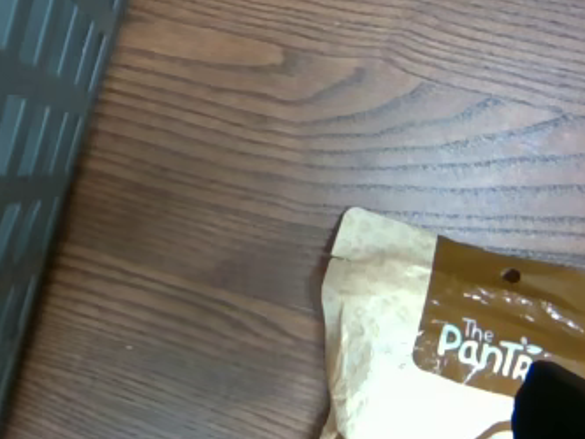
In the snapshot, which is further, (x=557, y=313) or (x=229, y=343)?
(x=229, y=343)

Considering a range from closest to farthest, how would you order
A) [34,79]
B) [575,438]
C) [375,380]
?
1. [575,438]
2. [34,79]
3. [375,380]

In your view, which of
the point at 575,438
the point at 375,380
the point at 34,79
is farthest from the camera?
the point at 375,380

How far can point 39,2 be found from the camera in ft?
0.56

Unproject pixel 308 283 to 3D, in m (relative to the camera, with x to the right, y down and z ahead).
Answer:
(0.007, 0.031, 0.282)

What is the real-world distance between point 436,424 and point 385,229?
0.09 metres

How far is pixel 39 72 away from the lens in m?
0.19

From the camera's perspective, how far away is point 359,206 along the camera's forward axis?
0.917 ft

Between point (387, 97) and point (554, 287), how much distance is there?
111mm

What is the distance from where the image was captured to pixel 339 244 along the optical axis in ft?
0.90

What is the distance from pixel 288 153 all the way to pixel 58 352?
0.510ft

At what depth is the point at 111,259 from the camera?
282mm

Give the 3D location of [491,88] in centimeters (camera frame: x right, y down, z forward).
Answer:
(9.1, -6.1, 27.6)

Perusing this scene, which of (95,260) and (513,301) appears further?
(95,260)

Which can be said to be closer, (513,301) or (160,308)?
(513,301)

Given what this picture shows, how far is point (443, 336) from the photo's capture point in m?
0.25

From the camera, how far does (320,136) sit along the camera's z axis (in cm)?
27.8

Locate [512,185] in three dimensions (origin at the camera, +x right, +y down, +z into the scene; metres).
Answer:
(0.100, -0.016, 0.279)

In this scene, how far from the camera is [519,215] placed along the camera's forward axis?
28.0 centimetres

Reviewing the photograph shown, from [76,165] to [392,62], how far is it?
163 millimetres

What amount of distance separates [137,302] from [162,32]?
13.6cm

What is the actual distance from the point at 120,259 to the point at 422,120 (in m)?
0.16

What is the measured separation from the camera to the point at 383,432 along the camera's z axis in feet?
0.81
